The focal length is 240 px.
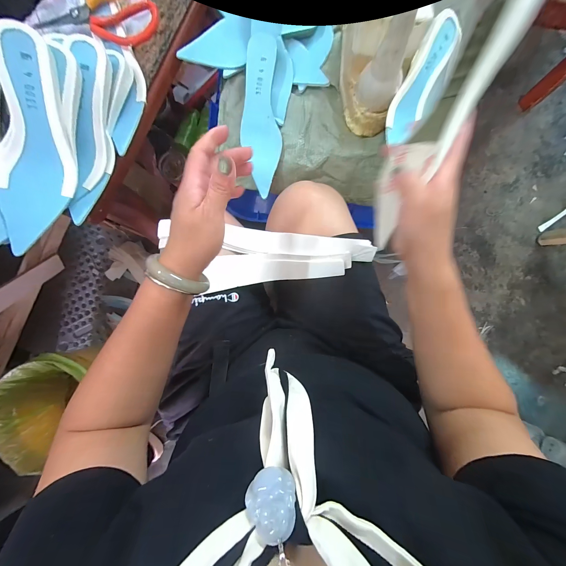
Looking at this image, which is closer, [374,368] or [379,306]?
[374,368]

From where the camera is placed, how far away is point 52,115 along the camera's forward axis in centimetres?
30.1

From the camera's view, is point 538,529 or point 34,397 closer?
point 538,529

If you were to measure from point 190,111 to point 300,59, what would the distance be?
1.443ft

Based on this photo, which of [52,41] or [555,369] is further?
[555,369]

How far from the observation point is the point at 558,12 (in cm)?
55.0

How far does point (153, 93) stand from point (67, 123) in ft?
0.524

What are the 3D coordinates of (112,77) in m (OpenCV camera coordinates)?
(-0.247, -0.297, 0.346)

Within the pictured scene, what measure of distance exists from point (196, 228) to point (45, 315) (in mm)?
978

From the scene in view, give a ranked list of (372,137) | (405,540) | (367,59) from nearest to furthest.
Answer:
(405,540)
(367,59)
(372,137)

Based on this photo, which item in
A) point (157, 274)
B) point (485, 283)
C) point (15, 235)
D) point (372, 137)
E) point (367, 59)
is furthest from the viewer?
point (485, 283)

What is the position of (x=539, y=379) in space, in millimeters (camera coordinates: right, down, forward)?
(910, 344, 849)

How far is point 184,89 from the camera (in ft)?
2.292

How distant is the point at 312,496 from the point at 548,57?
5.177 ft

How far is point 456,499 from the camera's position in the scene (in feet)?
0.511

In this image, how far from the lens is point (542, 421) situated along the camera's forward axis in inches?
32.53

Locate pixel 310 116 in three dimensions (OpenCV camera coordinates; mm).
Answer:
(50, -303, 435)

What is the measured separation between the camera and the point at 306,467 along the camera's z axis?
16.5 cm

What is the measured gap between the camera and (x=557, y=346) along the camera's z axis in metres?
0.855

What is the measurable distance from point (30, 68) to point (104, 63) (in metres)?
0.088

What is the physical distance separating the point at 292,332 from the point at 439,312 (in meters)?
0.200

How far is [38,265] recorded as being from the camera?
657 millimetres

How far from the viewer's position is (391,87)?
1.212 feet
